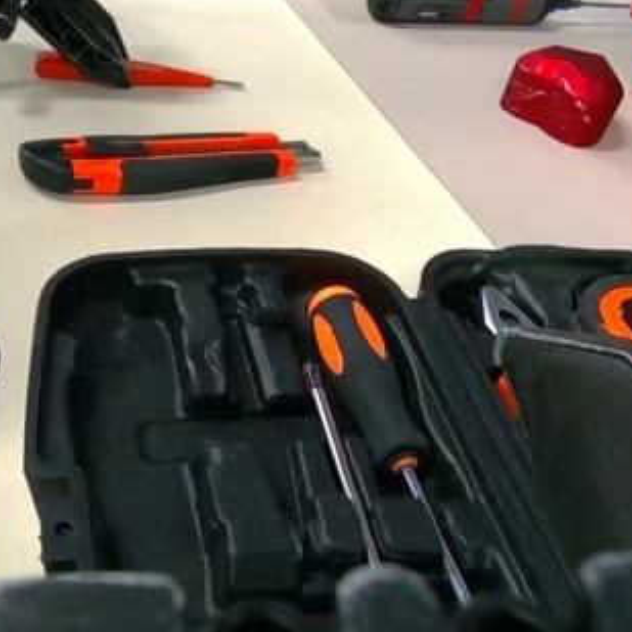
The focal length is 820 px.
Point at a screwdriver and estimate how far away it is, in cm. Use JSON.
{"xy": [356, 360], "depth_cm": 28.0}
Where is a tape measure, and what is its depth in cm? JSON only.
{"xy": [628, 307], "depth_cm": 31.1}
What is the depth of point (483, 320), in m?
0.31
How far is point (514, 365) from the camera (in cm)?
10.0
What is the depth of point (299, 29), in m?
0.56
